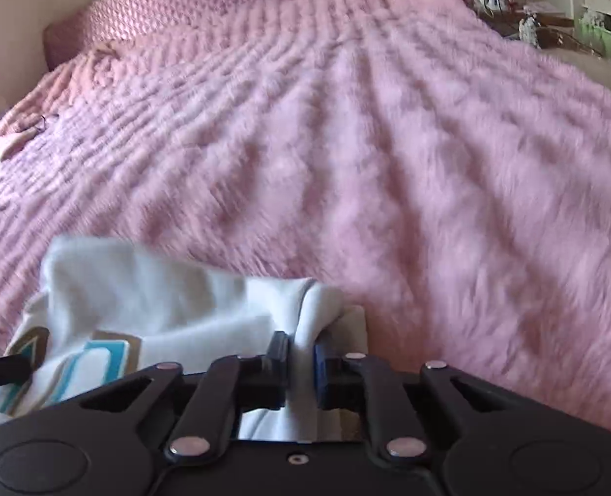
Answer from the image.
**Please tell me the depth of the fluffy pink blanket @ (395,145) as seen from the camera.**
29.3 centimetres.

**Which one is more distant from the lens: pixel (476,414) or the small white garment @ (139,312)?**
The small white garment @ (139,312).

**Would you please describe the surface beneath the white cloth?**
The white cloth is over a fluffy pink blanket with a ridged texture.

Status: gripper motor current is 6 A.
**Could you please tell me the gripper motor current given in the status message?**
The status message gives a gripper motor current of 6 A.

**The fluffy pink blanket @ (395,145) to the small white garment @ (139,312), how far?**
23.4 centimetres.

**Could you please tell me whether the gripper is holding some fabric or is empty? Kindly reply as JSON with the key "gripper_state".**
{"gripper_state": "holding fabric"}

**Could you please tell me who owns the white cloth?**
I'm sorry, but the photo can't show who owns the white cloth.

